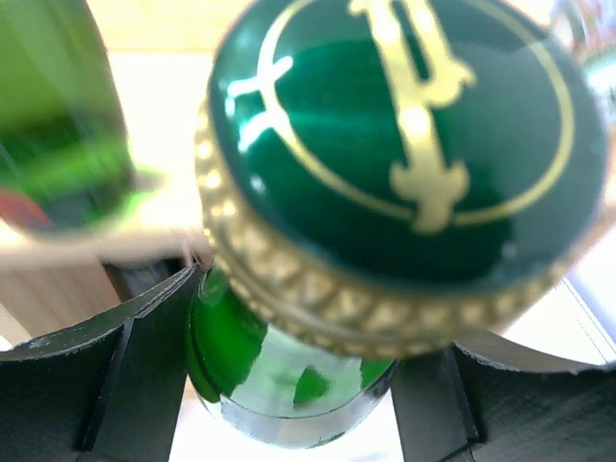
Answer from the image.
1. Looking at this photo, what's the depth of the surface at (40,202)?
6.3 inches
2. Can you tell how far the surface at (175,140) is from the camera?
9.3 inches
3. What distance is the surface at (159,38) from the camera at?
11.4 inches
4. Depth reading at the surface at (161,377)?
4.0 inches
